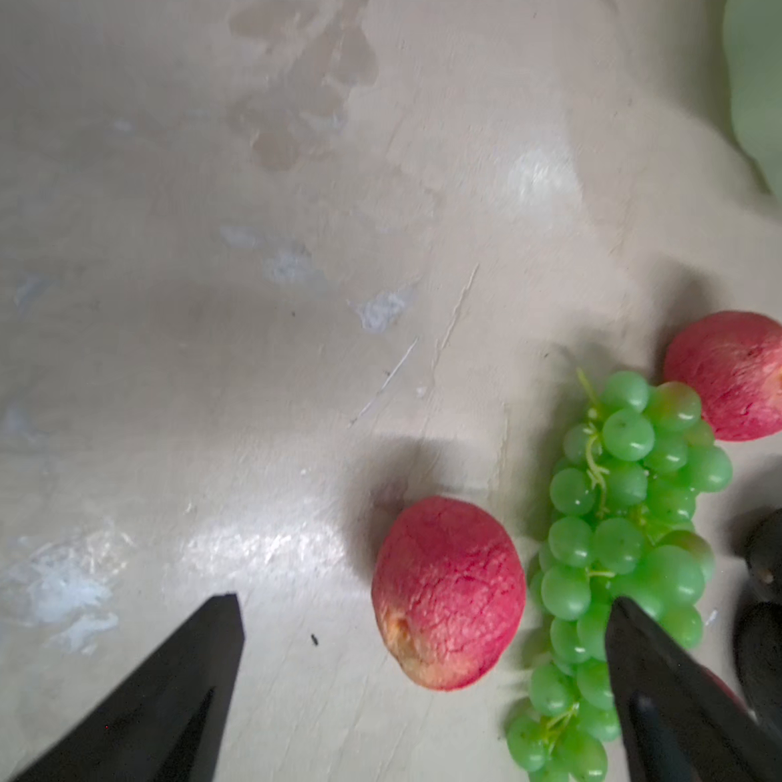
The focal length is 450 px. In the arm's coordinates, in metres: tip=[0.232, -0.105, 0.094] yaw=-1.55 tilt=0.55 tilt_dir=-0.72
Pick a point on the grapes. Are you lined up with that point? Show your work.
Grapes: at (622, 509)
Going straight down, the gripper lands at: (332, 496)
Gap right in the image: about 0.110 m
Gap up in the image: about -0.008 m
Image right, in the arm's axes = (cos(yaw), sin(yaw)) = (cos(-1.55), sin(-1.55)) = (0.021, -1.000)
Image up, in the arm's axes = (-sin(yaw), cos(yaw)) = (1.000, 0.021)
Move = gap right * image right + gap up * image up = 0.110 * (0.021, -1.000) + (-0.008) * (1.000, 0.021) = (-0.006, -0.110) m
Goal = tip + move = (0.232, -0.105) + (-0.006, -0.110) = (0.226, -0.215) m
Length of the move = sqrt((-0.006)^2 + (-0.110)^2) = 0.110 m
Lined up (within 0.02 m)? 0.110 >= 0.02, so no
